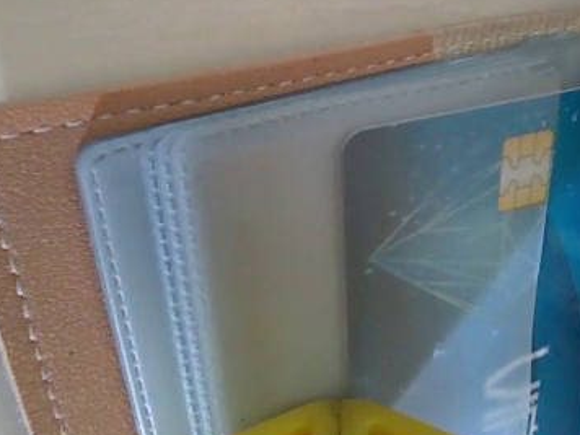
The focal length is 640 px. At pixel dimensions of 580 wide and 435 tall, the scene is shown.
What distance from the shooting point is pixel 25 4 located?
0.216 feet

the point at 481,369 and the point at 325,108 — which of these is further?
the point at 481,369

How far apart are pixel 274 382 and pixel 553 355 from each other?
0.166ft

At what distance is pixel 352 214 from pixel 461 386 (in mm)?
39

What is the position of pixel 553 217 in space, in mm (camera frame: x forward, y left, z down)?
(95, -40, 0)

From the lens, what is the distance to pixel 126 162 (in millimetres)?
71

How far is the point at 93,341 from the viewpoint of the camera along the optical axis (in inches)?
3.23

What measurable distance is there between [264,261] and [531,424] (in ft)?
0.209

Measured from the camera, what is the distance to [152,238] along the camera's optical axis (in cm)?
7.5

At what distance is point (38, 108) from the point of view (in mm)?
70

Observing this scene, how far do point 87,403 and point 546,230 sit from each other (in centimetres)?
7.0

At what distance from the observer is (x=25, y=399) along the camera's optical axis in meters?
0.083

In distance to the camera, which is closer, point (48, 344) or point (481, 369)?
point (48, 344)

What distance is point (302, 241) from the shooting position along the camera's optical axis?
8.1 centimetres

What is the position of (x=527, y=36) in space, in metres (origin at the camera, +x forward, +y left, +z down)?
(0.092, -0.035, -0.027)

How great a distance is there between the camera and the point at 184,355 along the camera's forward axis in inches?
3.25

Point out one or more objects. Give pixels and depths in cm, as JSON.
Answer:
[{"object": "card holder", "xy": [4, 279], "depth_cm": 7.6}]
